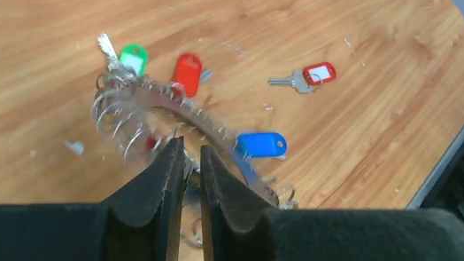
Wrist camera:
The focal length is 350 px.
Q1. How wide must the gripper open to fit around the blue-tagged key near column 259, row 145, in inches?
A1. About 0.8 in

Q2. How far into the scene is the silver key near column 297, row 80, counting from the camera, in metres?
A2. About 0.354 m

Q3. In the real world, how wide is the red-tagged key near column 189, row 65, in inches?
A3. About 0.9 in

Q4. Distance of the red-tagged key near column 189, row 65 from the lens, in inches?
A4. About 11.8 in

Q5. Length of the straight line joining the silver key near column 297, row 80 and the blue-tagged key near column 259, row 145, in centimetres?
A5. About 9.7 cm

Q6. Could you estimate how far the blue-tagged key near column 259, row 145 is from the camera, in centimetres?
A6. About 29.6 cm

